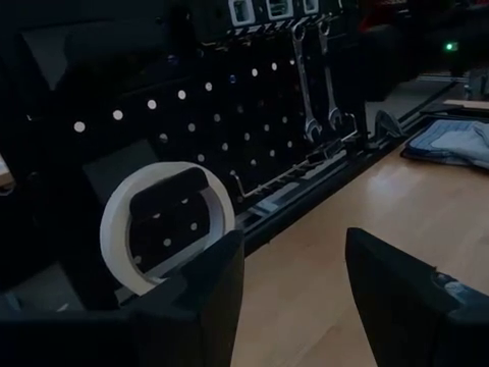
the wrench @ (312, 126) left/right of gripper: Right.
